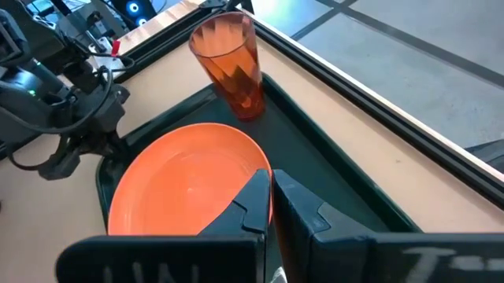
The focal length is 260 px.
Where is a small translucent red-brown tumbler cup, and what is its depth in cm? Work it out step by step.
Pixel: (217, 35)
Edges: (210, 18), (263, 99)
Apparent size = sqrt((263 - 210)^2 + (99 - 18)^2) = 97 px
Real size: about 15.4 cm
Depth = focal length * real size / apparent size = 260 * 15.4 / 97 = 41.3 cm
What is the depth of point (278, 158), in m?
0.41
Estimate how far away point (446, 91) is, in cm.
137.3
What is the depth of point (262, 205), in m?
0.07
